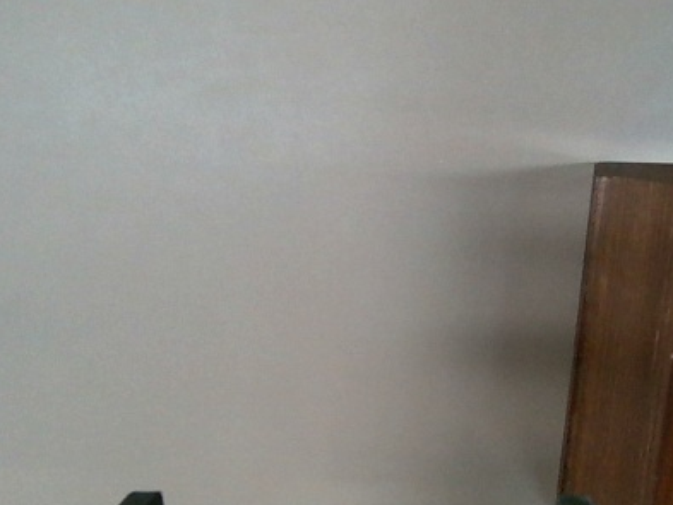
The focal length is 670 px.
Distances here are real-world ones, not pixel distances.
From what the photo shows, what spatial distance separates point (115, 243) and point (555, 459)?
460 mm

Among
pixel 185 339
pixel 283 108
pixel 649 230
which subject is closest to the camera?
pixel 649 230

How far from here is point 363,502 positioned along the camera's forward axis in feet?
2.099

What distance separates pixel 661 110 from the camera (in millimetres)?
559

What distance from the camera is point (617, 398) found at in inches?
18.63

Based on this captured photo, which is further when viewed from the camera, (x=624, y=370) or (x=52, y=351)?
(x=52, y=351)

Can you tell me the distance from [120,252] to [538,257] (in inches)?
15.02

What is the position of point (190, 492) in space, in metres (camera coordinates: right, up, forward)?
(-0.142, -0.235, 0.656)

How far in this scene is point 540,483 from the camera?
61.9 cm

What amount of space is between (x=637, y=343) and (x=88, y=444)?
514 mm

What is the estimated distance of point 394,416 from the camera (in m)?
0.624

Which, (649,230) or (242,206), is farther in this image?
(242,206)

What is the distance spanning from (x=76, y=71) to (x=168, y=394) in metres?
0.304

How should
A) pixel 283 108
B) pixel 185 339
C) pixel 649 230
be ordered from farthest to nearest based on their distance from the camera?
pixel 185 339
pixel 283 108
pixel 649 230

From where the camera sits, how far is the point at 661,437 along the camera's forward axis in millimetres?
387

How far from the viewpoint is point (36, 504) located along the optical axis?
674 millimetres

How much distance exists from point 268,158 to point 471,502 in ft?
1.248

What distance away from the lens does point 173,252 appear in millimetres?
623

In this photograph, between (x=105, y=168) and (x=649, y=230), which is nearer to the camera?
(x=649, y=230)

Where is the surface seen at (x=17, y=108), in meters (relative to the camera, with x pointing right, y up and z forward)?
(-0.280, 0.127, 0.620)

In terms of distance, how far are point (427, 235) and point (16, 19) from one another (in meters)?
0.403

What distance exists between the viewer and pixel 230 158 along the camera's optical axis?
0.606 meters

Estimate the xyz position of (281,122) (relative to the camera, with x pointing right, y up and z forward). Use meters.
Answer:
(-0.047, 0.114, 0.596)
